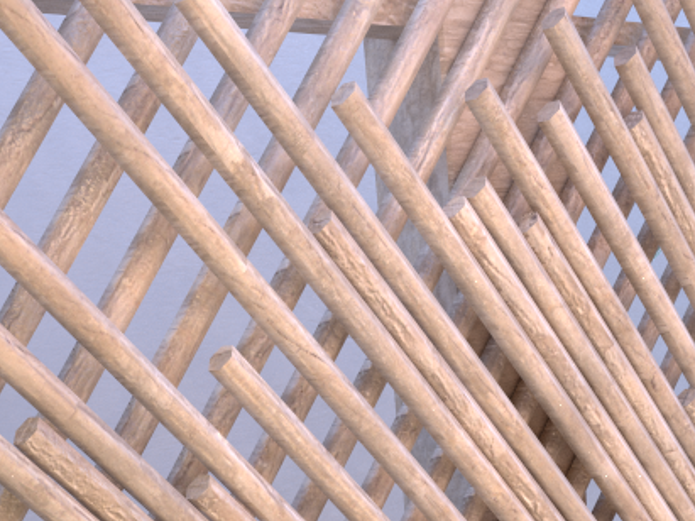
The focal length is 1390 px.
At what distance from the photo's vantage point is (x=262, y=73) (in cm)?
159

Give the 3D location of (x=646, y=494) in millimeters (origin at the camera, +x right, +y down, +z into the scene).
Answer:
(419, 295, 2022)

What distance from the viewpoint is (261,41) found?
5.51 feet

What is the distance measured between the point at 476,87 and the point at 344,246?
0.97 ft

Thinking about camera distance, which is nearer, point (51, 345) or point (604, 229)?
point (604, 229)

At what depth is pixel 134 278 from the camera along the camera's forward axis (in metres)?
1.53

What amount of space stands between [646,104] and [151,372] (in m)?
0.88

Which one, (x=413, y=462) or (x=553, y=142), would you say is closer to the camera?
(x=413, y=462)

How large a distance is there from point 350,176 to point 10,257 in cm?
49

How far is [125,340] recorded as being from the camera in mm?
1441

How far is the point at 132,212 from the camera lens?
130 inches

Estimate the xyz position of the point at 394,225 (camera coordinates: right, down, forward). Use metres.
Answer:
(0.05, -0.04, 1.79)

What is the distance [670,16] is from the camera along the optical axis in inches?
86.3

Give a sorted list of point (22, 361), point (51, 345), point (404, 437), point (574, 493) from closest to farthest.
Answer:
point (22, 361), point (404, 437), point (574, 493), point (51, 345)

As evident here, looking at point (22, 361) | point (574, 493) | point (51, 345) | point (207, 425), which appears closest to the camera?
point (22, 361)

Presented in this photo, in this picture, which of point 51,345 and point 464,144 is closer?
point 464,144

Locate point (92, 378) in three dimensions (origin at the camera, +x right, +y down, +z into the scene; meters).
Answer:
(-0.25, 0.11, 1.48)

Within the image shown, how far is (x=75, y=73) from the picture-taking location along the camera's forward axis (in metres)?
1.44

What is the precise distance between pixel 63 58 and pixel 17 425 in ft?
5.82

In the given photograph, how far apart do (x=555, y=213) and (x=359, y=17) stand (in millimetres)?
326

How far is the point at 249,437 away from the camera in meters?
3.43

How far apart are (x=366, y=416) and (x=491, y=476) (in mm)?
224

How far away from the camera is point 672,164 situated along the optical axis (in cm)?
210
